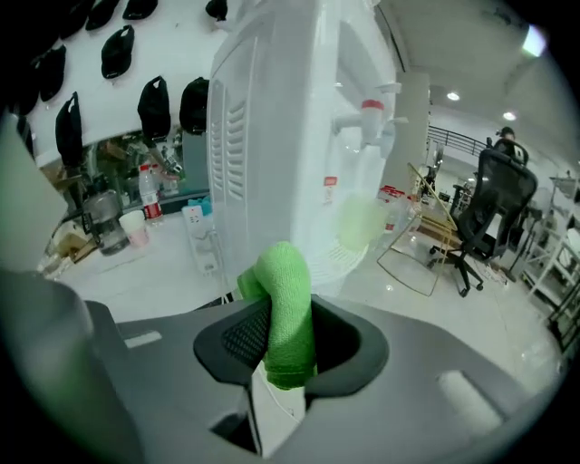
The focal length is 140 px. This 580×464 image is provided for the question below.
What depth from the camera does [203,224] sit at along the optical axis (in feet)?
1.16

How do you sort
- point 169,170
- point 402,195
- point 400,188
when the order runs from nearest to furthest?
point 169,170, point 402,195, point 400,188

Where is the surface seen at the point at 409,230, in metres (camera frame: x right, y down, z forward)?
(1.069, 0.014, 1.020)

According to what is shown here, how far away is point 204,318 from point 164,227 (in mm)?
529

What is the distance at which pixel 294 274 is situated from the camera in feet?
0.33

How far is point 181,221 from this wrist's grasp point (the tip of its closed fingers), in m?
0.54

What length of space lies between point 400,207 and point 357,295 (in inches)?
31.85

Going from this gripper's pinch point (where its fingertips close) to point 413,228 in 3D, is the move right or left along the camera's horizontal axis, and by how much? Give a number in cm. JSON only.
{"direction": "right", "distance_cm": 111.2}

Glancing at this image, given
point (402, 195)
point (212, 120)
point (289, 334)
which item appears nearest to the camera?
point (289, 334)

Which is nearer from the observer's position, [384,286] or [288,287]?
[288,287]

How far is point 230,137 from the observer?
0.15m

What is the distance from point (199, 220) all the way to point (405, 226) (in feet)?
4.65

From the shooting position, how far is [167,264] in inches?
10.29

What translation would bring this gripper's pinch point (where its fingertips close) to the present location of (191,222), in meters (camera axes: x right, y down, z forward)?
(-0.272, -0.072, 0.227)

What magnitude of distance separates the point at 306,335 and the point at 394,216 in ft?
4.03

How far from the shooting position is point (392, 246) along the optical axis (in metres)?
1.10

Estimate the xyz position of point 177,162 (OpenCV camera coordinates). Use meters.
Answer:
(-0.591, -0.344, 0.545)

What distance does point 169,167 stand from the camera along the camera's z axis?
53.2 centimetres

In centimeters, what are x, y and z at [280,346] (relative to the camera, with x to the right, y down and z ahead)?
(-0.9, 9.2, 8.8)

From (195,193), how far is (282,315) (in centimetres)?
75.3

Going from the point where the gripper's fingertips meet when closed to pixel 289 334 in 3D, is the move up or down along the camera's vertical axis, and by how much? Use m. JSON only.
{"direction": "down", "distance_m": 0.028}

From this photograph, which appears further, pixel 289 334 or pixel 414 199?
pixel 414 199

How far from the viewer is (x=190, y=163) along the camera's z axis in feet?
1.95

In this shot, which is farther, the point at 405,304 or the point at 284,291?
the point at 405,304

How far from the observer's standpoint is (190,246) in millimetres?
334

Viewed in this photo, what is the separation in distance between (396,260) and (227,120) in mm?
1302

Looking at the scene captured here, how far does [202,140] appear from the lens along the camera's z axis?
561 millimetres
